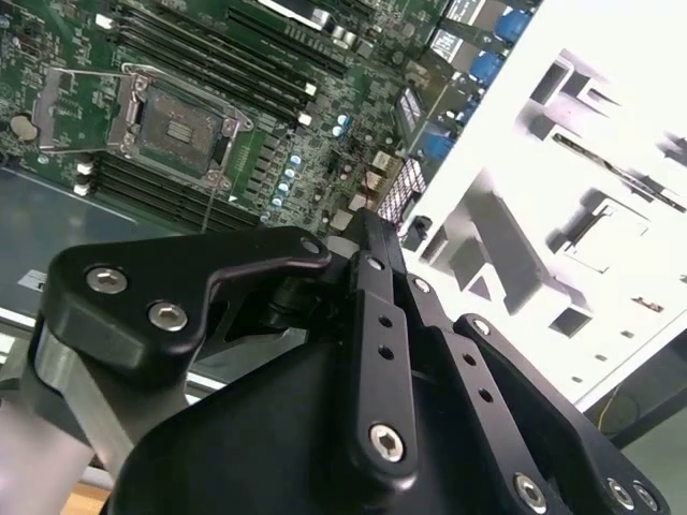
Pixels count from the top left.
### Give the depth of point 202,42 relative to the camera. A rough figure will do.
about 301 mm

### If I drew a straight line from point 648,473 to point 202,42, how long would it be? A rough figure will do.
about 2243 mm

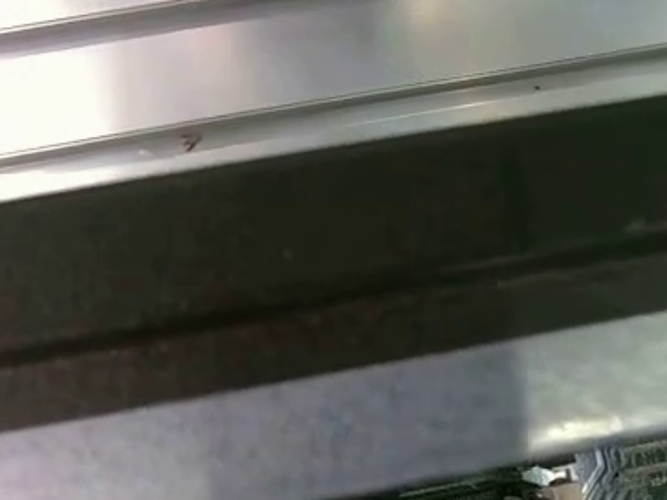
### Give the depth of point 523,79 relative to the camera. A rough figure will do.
about 243 mm

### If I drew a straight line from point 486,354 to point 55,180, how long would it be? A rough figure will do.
about 207 mm

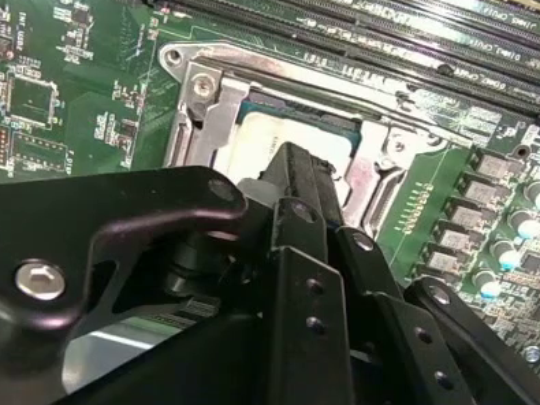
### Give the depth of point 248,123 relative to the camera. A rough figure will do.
about 184 mm

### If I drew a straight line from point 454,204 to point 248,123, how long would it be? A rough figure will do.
about 83 mm

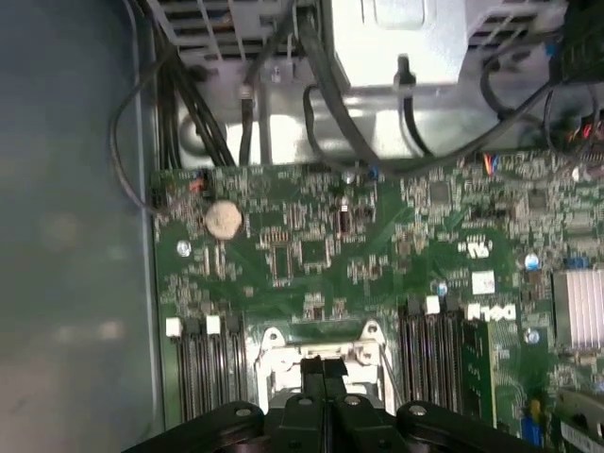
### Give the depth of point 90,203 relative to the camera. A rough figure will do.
about 147 mm

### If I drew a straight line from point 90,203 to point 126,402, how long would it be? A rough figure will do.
about 93 mm

